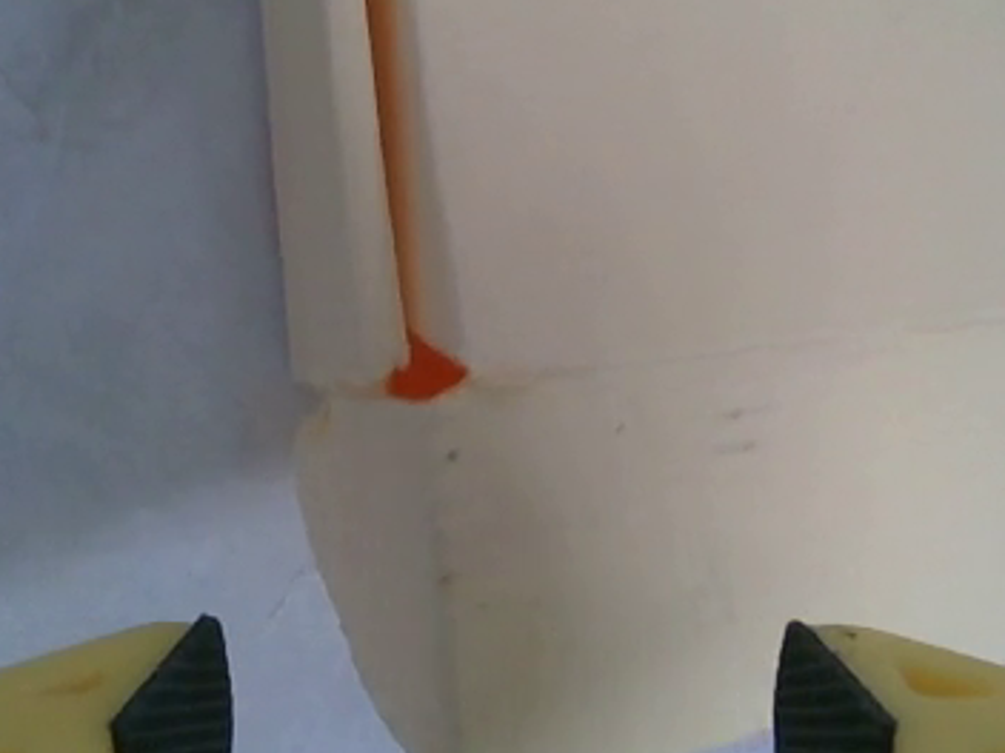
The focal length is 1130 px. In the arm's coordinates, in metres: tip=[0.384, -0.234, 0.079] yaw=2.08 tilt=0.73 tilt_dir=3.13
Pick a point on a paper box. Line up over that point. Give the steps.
Paper box: pixel (798, 112)
Where the gripper would land: (459, 663)
Error right in the image ≈ 0.041 m
Error up in the image ≈ 0.056 m
Image right, in the arm's axes = (cos(yaw), sin(yaw)) = (cos(2.08), sin(2.08)) = (-0.487, 0.873)
Image up, in the arm's axes = (-sin(yaw), cos(yaw)) = (-0.873, -0.487)
Move = error right × image right + error up × image up = 0.041 × (-0.487, 0.873) + 0.056 × (-0.873, -0.487) = (-0.069, 0.009) m
Goal = tip + move = (0.384, -0.234) + (-0.069, 0.009) = (0.315, -0.225) m
Distance to move = √((-0.069)² + 0.009²) = 0.070 m
Lined up already (within 0.02 m)? 0.070 ≥ 0.02, so no
